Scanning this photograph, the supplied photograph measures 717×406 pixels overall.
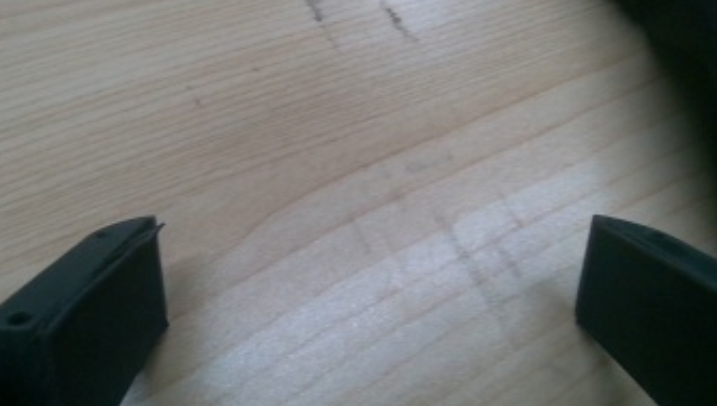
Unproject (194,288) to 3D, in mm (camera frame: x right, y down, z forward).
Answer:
(-38, 20, 104)

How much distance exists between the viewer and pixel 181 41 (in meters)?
0.14

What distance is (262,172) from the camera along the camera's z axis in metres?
0.12

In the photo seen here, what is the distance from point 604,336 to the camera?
8.9 cm

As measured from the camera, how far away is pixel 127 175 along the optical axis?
114 millimetres

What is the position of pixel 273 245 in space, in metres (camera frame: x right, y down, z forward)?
(-0.020, 0.010, 0.110)

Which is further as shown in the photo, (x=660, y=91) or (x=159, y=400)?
(x=660, y=91)

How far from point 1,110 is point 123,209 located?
0.05 m

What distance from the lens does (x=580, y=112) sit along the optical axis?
0.14m

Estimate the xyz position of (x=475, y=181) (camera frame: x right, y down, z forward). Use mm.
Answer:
(30, -5, 123)

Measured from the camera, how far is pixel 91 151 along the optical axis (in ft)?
0.38

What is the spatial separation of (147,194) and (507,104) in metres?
0.10

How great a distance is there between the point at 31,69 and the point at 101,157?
4.0 cm

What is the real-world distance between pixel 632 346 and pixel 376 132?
0.248 ft

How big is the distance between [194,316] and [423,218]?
5.9 centimetres

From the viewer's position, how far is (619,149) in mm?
133

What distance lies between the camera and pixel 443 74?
0.457ft

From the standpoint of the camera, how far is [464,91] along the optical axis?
0.14m

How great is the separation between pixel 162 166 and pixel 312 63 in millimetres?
53

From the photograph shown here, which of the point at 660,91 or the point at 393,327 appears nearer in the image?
the point at 393,327
